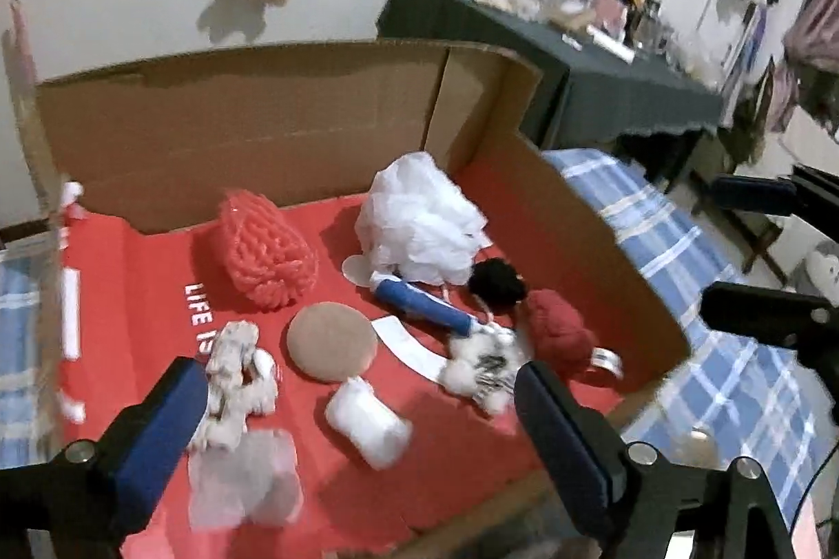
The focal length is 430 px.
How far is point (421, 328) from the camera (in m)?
0.278
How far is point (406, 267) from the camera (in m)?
0.280
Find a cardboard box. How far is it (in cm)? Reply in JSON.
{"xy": [294, 124], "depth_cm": 28.2}
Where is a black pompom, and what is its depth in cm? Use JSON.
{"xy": [501, 288], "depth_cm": 28.6}
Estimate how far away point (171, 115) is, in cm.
23.6
